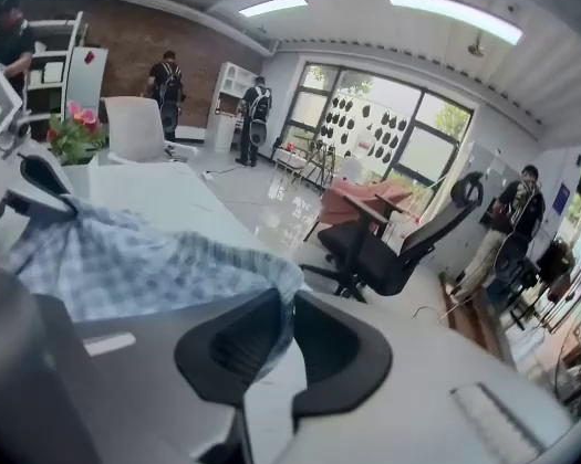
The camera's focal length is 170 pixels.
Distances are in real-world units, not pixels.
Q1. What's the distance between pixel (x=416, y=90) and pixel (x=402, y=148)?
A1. roughly 1.13 metres

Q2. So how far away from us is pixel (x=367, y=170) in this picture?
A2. roughly 2.88 metres

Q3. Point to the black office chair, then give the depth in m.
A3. (x=381, y=265), 0.92 metres

